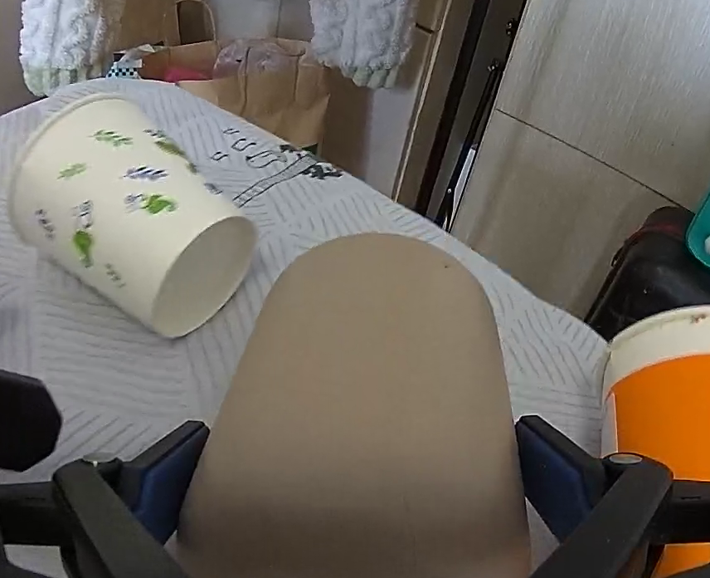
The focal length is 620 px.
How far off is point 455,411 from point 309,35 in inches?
46.28

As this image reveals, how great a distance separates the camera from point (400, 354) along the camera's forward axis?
12.7cm

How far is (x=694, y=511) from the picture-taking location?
8.0 centimetres

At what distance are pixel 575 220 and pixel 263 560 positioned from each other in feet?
2.85

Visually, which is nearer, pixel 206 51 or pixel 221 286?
pixel 221 286

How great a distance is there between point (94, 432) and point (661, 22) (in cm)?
78.4

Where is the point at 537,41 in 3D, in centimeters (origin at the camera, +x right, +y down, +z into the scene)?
(25.3, -34.3, 78.1)

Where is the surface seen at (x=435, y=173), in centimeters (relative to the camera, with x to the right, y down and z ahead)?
(11.0, -15.6, 82.6)

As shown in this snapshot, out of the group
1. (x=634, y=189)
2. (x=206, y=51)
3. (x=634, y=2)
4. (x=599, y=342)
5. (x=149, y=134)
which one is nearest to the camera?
(x=149, y=134)

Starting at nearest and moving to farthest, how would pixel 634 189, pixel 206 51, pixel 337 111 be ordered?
pixel 634 189
pixel 206 51
pixel 337 111

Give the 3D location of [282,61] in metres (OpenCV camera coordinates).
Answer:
(-0.116, -0.364, 0.936)

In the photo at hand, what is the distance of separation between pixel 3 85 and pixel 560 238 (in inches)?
47.59

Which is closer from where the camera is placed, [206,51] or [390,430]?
[390,430]

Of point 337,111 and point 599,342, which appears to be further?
point 337,111

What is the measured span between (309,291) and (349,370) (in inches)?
1.05

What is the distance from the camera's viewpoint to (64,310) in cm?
22.0

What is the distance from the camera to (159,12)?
118.3cm

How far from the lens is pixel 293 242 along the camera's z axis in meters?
0.27

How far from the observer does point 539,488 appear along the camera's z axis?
114 millimetres

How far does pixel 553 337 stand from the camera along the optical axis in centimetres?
26.2

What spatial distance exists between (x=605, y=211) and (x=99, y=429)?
2.673 feet

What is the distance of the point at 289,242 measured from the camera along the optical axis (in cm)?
26.7

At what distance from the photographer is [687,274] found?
636mm
